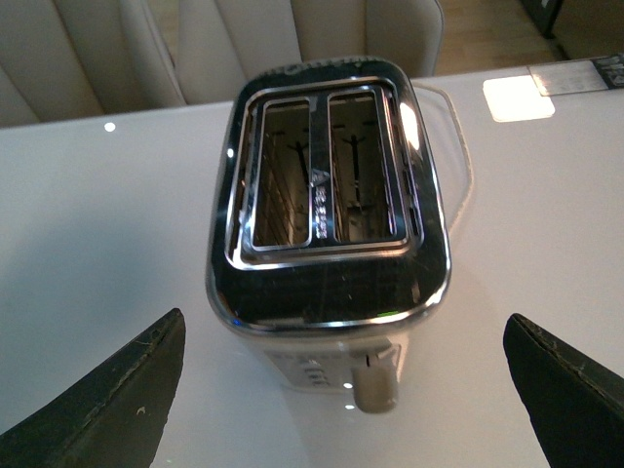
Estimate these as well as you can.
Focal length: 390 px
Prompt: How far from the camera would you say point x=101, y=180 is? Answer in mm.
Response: Point x=101, y=180 sits about 586 millimetres away.

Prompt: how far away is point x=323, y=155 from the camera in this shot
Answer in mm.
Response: Looks like 278 millimetres.

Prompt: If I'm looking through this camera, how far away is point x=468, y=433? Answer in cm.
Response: I'd estimate 33.3 centimetres.

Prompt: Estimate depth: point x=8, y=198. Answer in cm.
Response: I'd say 59.2 centimetres.

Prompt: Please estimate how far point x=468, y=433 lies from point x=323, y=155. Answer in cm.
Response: Around 26.7 centimetres, point to point.

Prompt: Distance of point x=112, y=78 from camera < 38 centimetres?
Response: No

